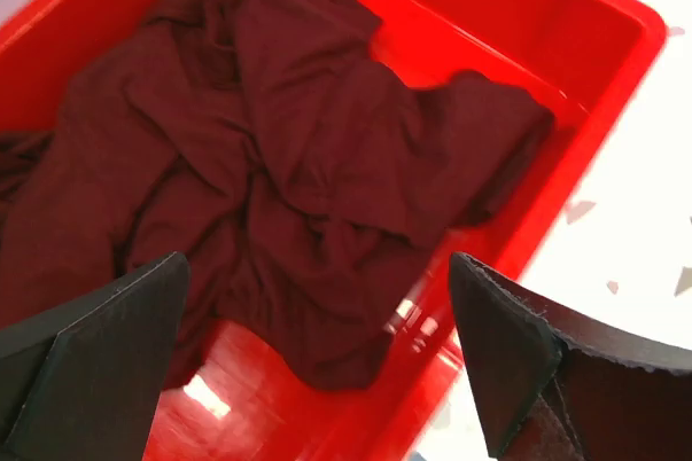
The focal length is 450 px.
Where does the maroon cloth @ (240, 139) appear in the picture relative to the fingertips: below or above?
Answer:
above
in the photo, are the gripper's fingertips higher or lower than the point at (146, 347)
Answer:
higher
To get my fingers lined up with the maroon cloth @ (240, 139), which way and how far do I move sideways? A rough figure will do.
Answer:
5cm left
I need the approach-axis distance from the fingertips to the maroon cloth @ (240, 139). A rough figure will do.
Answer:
11cm
